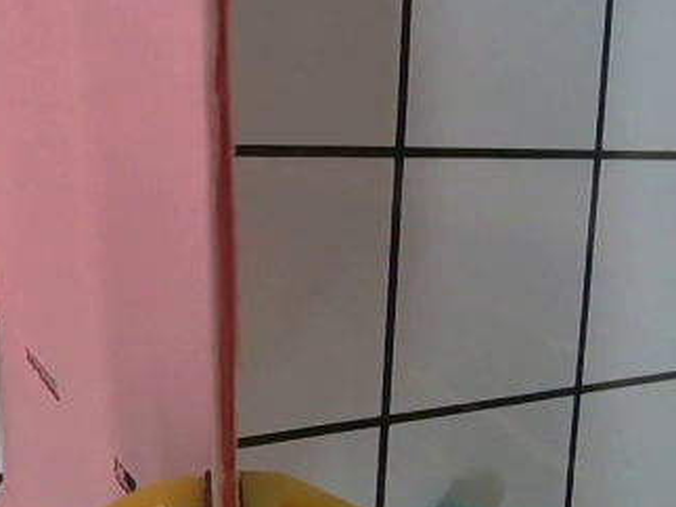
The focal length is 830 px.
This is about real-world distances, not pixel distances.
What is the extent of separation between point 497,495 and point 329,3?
209 millimetres

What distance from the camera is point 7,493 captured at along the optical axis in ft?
0.728

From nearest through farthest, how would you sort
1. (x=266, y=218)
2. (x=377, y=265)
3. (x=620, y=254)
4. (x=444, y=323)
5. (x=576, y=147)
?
(x=266, y=218)
(x=377, y=265)
(x=444, y=323)
(x=576, y=147)
(x=620, y=254)

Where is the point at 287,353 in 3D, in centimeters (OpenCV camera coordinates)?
(-1.8, 3.4, 28.9)

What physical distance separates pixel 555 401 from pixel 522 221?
8.1 centimetres

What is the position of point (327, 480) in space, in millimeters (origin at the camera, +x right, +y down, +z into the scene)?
(-5, 82, 307)

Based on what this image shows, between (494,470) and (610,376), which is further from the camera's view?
(610,376)

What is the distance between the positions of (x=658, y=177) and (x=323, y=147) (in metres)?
0.170

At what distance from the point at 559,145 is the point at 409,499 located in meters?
0.151

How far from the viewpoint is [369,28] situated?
11.31 inches

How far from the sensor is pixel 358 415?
31.1 cm

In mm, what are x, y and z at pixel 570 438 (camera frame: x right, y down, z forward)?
(97, 79, 374)

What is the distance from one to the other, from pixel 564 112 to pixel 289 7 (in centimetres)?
13.0

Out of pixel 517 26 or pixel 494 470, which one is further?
pixel 494 470

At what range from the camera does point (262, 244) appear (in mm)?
277

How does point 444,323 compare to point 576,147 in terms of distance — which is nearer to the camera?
point 444,323

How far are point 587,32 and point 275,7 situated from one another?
14.2cm

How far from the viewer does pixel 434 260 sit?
31.9 centimetres

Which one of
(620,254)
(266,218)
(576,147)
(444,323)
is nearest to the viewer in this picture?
(266,218)

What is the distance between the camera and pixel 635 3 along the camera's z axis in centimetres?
35.6

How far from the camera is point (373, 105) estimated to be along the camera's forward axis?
0.962ft

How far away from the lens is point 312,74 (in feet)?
0.911

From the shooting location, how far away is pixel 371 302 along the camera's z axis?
0.306m
